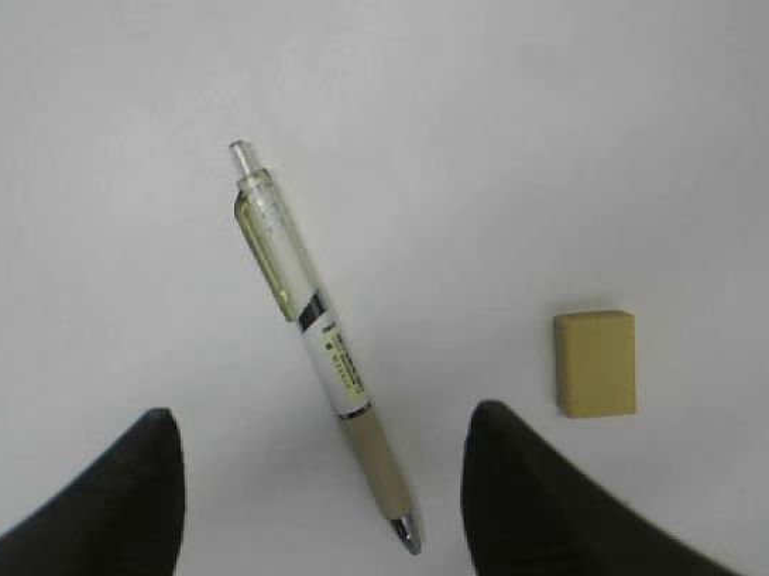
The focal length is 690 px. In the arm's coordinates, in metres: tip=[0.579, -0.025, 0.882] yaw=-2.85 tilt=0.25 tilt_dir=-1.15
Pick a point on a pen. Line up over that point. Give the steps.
Pen: at (263, 215)
Where the gripper would land: (331, 339)
Offset right in the picture ~ -0.022 m
Offset up in the picture ~ 0.039 m
Picture right, in the arm's axes = (cos(yaw), sin(yaw)) = (cos(-2.85), sin(-2.85)) = (-0.958, -0.287)
Picture up, in the arm's axes = (-sin(yaw), cos(yaw)) = (0.287, -0.958)
Move = offset right * picture right + offset up * picture up = -0.022 * (-0.958, -0.287) + 0.039 * (0.287, -0.958) = (0.032, -0.031) m
Goal = tip + move = (0.579, -0.025) + (0.032, -0.031) = (0.611, -0.056) m
Distance to move = sqrt(0.032**2 + (-0.031)**2) = 0.045 m
Lined up already (within 0.02 m)? 0.045 >= 0.02, so no
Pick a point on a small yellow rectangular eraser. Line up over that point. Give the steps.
Small yellow rectangular eraser: at (594, 342)
Where the gripper would land: (331, 339)
Offset right in the picture ~ 0.080 m
Offset up in the picture ~ 0.001 m
Picture right, in the arm's axes = (cos(yaw), sin(yaw)) = (cos(-2.85), sin(-2.85)) = (-0.958, -0.287)
Picture up, in the arm's axes = (-sin(yaw), cos(yaw)) = (0.287, -0.958)
Move = offset right * picture right + offset up * picture up = 0.080 * (-0.958, -0.287) + 0.001 * (0.287, -0.958) = (-0.076, -0.024) m
Goal = tip + move = (0.579, -0.025) + (-0.076, -0.024) = (0.503, -0.049) m
Distance to move = sqrt((-0.076)**2 + (-0.024)**2) = 0.080 m
Lined up already (within 0.02 m)? 0.080 >= 0.02, so no
